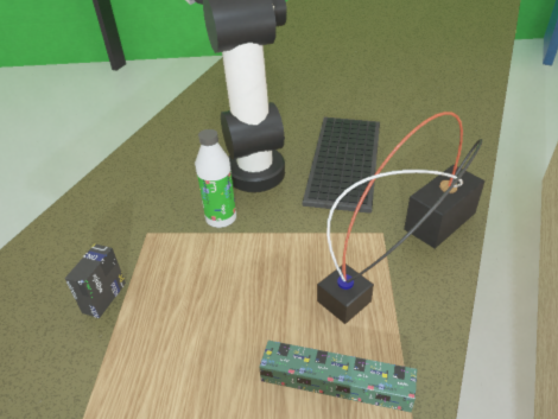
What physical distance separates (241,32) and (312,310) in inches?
17.62

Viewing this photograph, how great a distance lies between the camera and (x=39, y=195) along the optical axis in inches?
89.38

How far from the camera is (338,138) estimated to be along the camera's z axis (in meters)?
1.072

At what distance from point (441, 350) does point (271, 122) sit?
1.574 feet

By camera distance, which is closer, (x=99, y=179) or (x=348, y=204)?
(x=348, y=204)

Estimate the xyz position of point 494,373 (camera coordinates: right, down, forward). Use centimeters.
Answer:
(67.8, 51.6, 152.8)

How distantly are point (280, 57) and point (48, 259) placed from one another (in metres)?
0.844

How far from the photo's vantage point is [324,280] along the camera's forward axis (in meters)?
0.740

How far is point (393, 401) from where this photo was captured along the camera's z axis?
62.4 centimetres

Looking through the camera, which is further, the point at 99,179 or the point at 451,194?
the point at 99,179

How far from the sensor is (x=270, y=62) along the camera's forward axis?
1385mm

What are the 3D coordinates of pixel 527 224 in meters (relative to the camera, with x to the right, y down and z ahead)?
(1.037, 0.065, 2.004)

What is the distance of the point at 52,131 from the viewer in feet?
8.712

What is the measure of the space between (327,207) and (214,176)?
224 mm

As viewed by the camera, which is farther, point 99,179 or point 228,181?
point 99,179

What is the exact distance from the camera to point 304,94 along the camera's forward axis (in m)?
1.247

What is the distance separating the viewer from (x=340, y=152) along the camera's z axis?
3.375 ft
